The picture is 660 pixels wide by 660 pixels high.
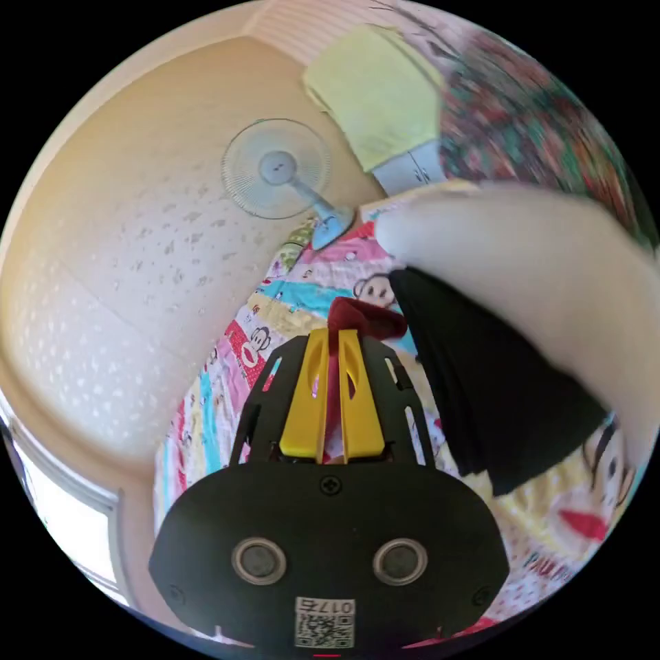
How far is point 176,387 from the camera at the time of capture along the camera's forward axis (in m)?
0.991

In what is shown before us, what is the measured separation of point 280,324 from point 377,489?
26.49 inches

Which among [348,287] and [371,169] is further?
[371,169]

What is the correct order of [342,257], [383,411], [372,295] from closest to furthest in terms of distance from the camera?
1. [383,411]
2. [372,295]
3. [342,257]

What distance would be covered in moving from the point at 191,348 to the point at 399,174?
1.971 m

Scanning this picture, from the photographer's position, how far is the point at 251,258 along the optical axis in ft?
3.397

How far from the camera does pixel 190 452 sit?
0.617 meters

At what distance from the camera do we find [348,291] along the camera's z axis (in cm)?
52.6

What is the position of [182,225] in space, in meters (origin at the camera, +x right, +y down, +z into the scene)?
(-0.787, -0.595, 0.742)

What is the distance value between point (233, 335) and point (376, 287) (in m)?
0.814

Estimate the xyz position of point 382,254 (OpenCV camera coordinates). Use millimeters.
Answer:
(149, -231, 497)

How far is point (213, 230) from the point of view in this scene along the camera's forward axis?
33.56 inches

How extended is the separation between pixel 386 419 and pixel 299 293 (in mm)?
696

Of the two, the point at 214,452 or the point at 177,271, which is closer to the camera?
the point at 214,452

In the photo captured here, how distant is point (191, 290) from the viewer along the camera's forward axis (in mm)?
899

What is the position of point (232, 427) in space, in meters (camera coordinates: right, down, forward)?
(-0.309, 0.291, 0.527)

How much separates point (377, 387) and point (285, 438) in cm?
4.3

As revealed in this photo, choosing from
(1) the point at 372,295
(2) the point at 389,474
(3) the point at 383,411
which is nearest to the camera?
(2) the point at 389,474

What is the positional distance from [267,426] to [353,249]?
652mm

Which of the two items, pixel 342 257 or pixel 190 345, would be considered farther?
pixel 190 345

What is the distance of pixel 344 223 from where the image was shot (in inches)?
29.16

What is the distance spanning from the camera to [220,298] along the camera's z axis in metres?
1.008

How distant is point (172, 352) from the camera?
0.928m
